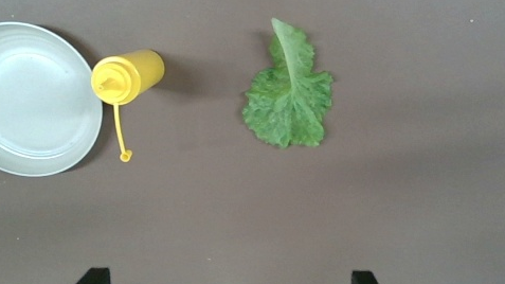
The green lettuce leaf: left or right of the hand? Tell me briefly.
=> Going by the photo, right.
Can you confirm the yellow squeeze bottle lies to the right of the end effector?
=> no
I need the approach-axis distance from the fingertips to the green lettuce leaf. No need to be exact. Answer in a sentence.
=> It's 14 inches.
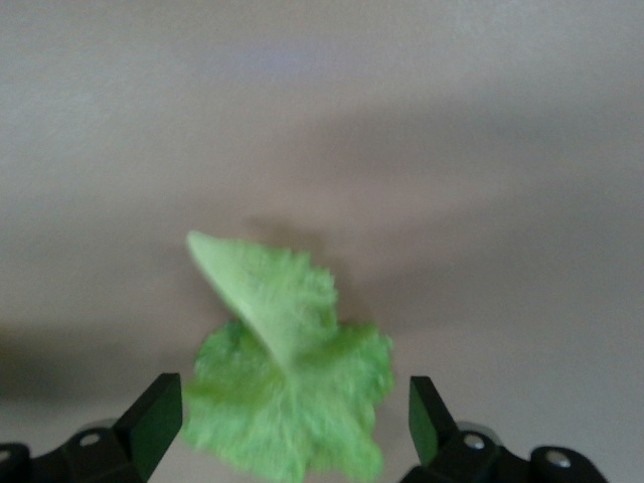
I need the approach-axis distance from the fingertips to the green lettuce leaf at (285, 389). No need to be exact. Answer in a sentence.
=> It's 1 inch.
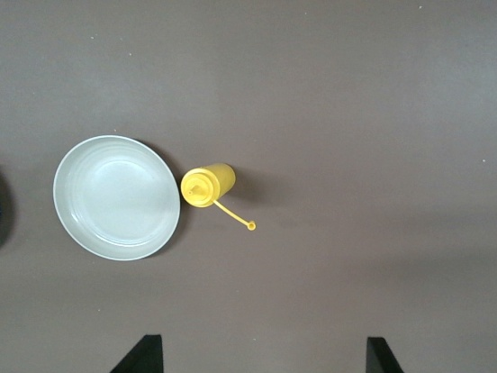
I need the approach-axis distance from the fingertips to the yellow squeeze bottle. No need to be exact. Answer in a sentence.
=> It's 10 inches.
